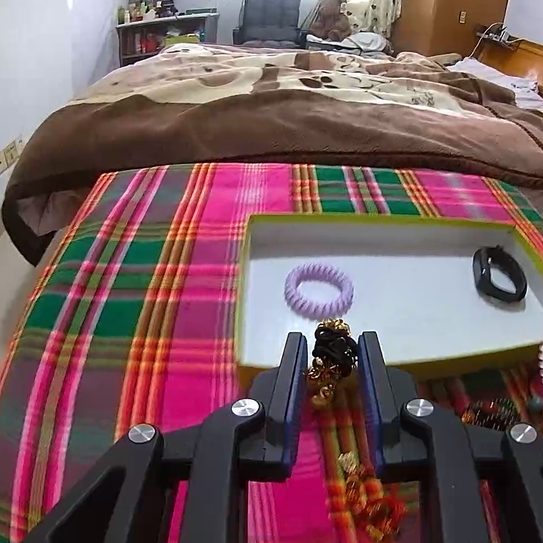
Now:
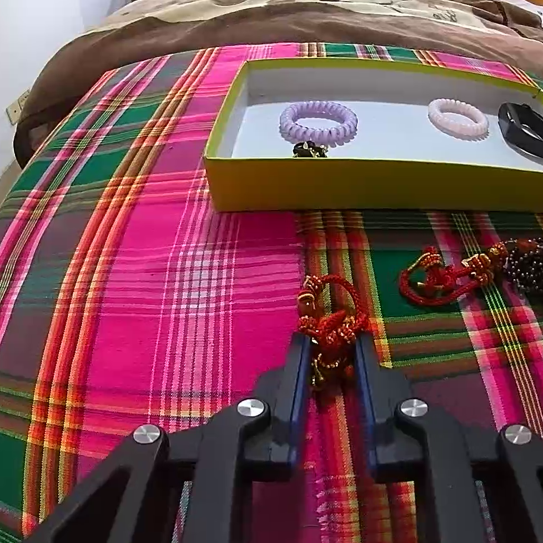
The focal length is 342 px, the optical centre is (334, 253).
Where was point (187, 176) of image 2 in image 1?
[208, 346]
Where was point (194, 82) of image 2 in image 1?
[194, 214]
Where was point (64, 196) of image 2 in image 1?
[89, 347]
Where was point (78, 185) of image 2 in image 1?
[100, 336]
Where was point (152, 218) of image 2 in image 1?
[185, 390]
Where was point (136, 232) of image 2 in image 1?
[174, 404]
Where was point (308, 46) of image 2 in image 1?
[300, 170]
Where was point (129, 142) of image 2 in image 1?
[142, 292]
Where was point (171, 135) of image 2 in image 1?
[183, 289]
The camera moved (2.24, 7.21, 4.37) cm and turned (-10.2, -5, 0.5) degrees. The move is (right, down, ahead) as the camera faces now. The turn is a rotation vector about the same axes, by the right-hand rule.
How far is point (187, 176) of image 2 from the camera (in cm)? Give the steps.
Match in image 1: (208, 346)
Lens distortion: too large to triangulate
Depth by eye ~ 19.2 cm
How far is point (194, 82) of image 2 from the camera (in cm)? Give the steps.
Match in image 1: (194, 214)
Lens distortion: too large to triangulate
Depth by eye ~ 28.7 cm
